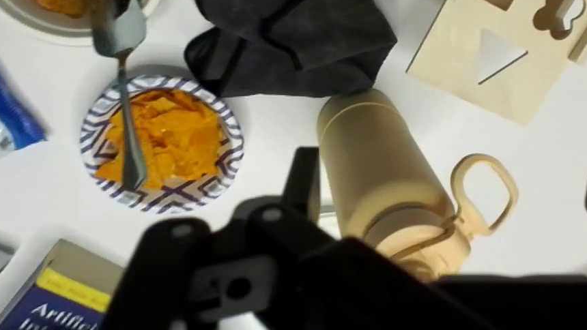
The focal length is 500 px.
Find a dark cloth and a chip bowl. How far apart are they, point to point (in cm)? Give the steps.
Dark cloth: pixel (298, 24), depth ≈ 46.6 cm
Chip bowl: pixel (172, 140), depth ≈ 51.0 cm
Difference in the image plane ≈ 17.4 cm
Depth difference = 51.0 - 46.6 = 4.4 cm
Straight-line distance = sqrt(difference in the image plane^2 + depth difference^2) = sqrt(17.4^2 + 4.4^2) = 17.9 cm
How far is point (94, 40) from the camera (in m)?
0.414
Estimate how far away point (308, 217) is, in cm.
12.7
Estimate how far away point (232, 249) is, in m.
0.111
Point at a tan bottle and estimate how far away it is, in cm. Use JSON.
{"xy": [381, 161], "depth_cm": 40.1}
